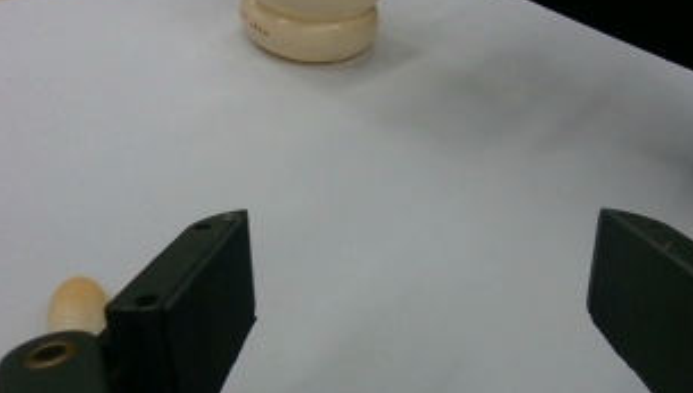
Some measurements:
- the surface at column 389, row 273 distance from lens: 237 mm
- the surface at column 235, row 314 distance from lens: 91 mm
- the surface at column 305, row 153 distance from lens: 293 mm
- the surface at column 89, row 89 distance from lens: 312 mm
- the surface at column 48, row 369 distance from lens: 63 mm
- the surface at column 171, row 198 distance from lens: 255 mm
